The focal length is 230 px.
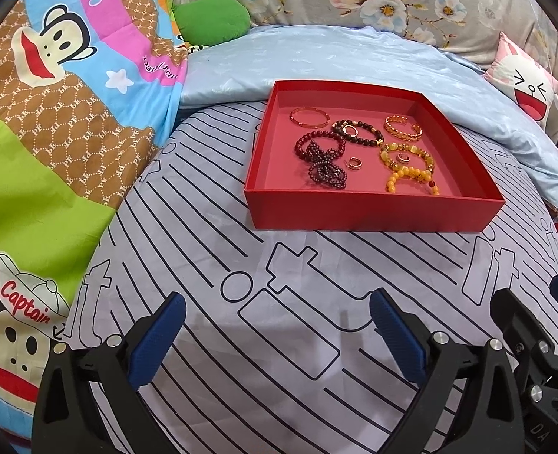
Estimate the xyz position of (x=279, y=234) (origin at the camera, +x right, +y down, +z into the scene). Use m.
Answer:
(0.000, 0.006, 0.195)

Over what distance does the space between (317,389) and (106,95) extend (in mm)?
468

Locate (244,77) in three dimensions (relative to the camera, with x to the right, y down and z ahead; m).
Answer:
(-0.058, -0.259, 0.333)

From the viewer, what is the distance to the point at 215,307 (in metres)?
0.162

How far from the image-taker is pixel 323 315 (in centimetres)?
15.3

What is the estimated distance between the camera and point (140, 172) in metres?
0.289

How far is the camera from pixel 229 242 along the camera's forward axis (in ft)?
0.638

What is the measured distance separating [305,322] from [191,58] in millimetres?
739

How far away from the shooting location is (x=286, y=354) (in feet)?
0.457

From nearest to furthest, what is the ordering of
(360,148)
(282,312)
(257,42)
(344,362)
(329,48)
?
(344,362) < (282,312) < (360,148) < (329,48) < (257,42)

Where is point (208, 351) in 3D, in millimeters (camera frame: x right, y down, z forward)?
(-51, 90, 142)

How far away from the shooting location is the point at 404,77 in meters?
0.345

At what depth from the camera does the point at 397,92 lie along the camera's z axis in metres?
0.279

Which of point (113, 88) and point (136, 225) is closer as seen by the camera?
point (136, 225)

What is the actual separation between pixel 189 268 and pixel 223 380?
9.7cm

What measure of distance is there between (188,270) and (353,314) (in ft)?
0.449

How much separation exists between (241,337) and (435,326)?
0.488 feet

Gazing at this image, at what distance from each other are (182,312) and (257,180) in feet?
0.423

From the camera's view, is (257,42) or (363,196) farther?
(257,42)

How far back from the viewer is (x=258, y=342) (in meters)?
0.145

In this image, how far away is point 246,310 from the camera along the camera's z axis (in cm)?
15.9

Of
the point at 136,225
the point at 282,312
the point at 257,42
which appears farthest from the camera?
the point at 257,42

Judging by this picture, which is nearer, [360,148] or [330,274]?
[330,274]
